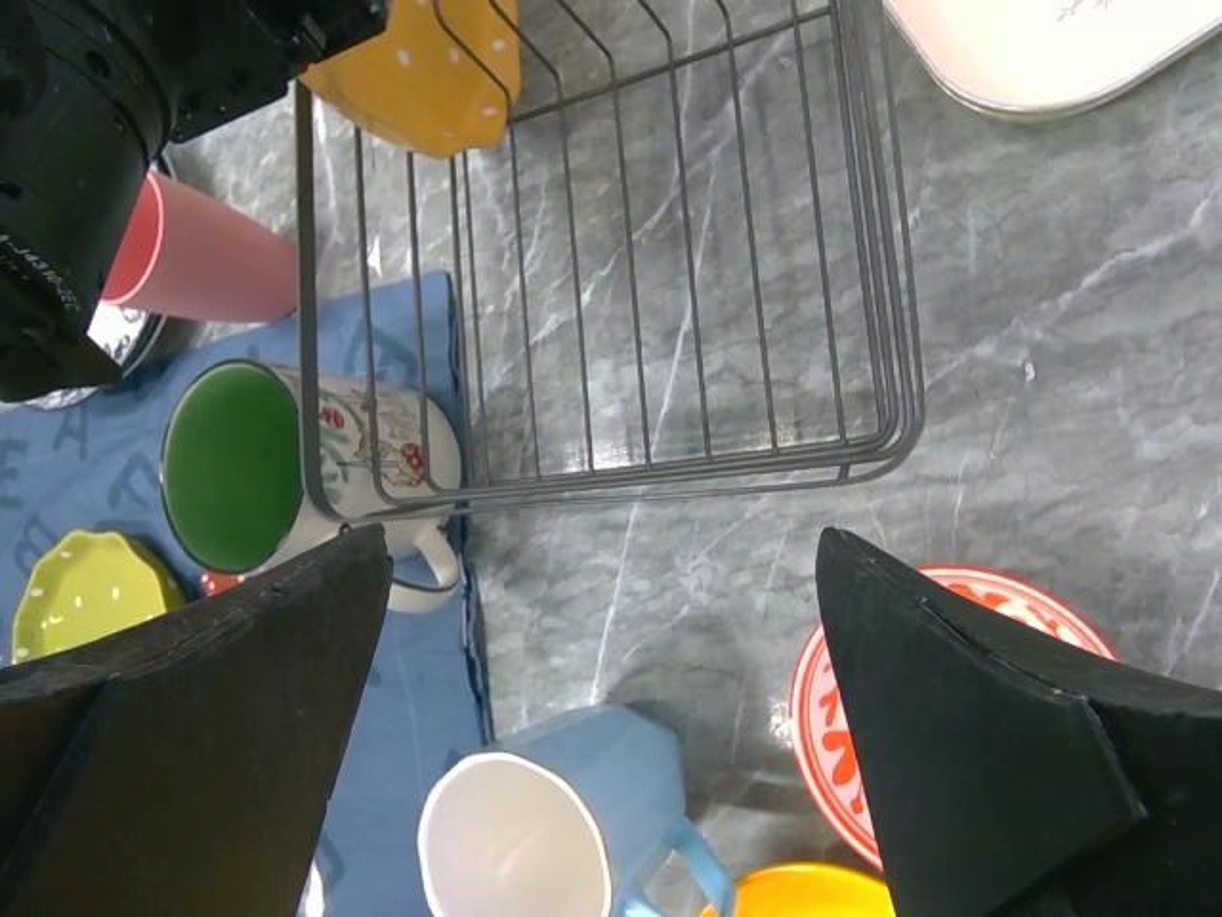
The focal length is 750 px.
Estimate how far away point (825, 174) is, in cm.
34.7
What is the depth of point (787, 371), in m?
0.350
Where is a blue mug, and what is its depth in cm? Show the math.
Position in the image: (556, 824)
Opposite edges: (422, 811), (686, 811)
Span in the image = 686 - 422 = 264 px
Actual span ≈ 11.1 cm
Distance from the camera = focal length * actual span / span in the image = 750 * 11.1 / 264 = 31.5 cm
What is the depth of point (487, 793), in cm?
29.5
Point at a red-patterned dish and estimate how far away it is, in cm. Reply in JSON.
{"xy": [829, 734], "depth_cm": 28.1}
